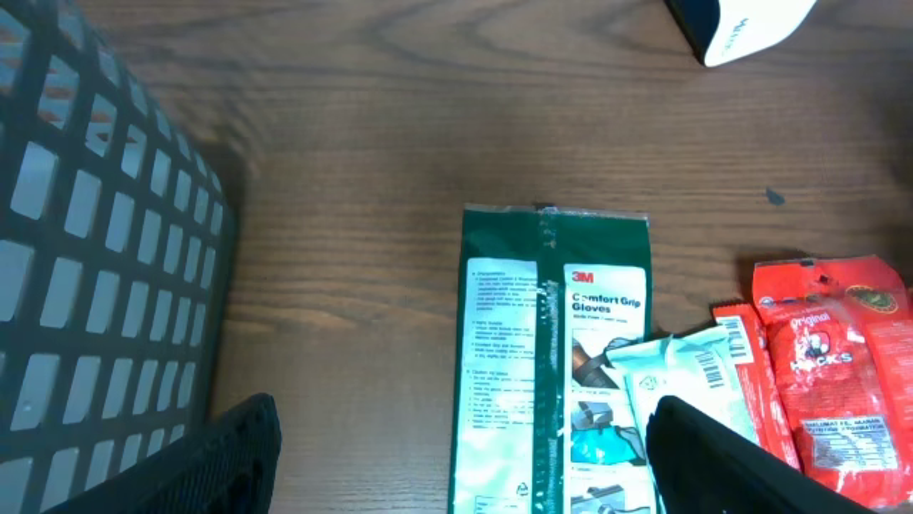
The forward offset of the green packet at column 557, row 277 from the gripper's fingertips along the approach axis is 222 millimetres.
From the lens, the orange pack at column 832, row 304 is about 305 millimetres away.
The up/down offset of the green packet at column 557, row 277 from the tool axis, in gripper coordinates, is 87 millimetres down.
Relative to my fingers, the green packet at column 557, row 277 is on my right.
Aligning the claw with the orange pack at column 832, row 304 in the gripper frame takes 248 millimetres right and 91 millimetres down.
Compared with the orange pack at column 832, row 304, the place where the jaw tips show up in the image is lower.
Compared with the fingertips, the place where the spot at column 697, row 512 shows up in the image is lower.
